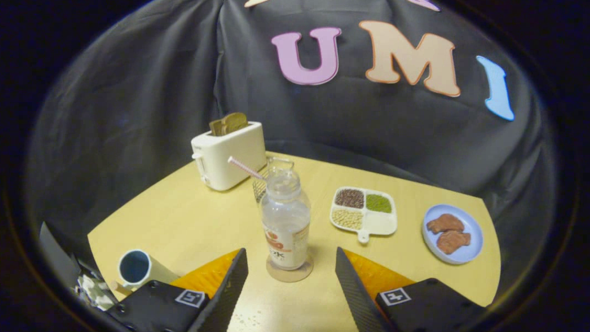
the round coaster at <290, 274> observed depth = 26 cm
depth at the yellow table at <187, 215> = 40 cm
point <261, 115> distance to camera = 85 cm
the round coaster at <290, 274> / the yellow table at <187, 215> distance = 32 cm
